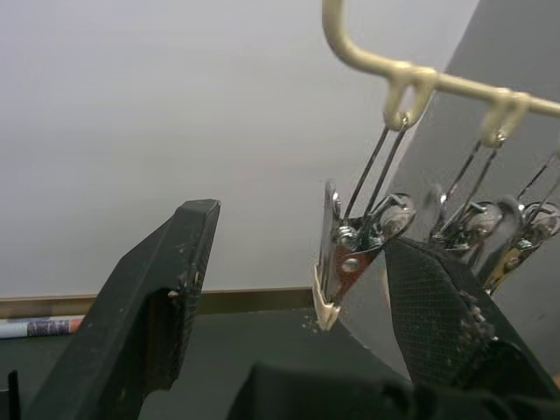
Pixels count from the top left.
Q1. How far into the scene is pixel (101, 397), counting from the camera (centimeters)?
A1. Estimated at 6.2 centimeters.

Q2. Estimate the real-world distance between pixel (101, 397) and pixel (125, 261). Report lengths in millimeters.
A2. Close to 25 millimeters.

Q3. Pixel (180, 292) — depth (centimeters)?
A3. Pixel (180, 292) sits about 6.4 centimeters away.

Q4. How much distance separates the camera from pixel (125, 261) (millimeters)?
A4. Depth: 70 millimeters.

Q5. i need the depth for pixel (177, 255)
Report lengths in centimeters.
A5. Close to 6.9 centimeters.

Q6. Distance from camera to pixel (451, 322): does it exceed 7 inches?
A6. no

